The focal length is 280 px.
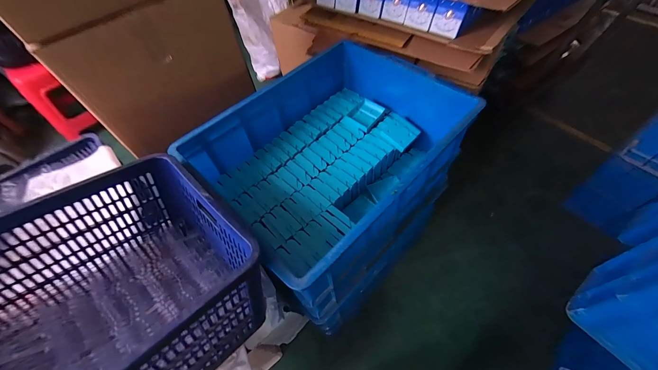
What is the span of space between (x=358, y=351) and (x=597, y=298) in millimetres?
819

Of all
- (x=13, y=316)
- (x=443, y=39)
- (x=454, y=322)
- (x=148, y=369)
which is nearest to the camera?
(x=148, y=369)

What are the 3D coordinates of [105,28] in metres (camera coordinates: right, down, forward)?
(-0.568, -0.397, 0.710)

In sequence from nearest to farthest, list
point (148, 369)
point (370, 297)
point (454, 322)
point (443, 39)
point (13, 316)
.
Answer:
point (148, 369)
point (13, 316)
point (443, 39)
point (454, 322)
point (370, 297)

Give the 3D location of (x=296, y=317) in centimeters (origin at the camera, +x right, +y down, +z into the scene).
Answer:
(-12.6, 50.3, 106.7)

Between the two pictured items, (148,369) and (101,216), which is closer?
(148,369)

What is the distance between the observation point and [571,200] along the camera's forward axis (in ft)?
4.856

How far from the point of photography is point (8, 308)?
61.5 cm

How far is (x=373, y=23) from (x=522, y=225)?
1541 mm

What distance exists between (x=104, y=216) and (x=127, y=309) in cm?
22.7

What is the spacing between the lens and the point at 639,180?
1.138 meters

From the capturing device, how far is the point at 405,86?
981mm

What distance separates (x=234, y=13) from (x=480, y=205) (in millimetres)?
2130

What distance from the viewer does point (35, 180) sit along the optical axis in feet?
3.273

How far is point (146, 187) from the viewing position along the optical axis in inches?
28.73

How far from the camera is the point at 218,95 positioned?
0.997m

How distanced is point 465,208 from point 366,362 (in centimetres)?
130.5

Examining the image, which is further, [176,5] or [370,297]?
[370,297]

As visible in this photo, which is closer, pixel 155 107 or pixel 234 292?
pixel 234 292

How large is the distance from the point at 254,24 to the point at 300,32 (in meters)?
0.477

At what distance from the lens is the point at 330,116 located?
3.454 feet

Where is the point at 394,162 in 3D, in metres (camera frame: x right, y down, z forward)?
(0.247, -0.084, 1.062)

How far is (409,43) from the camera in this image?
3.164 ft
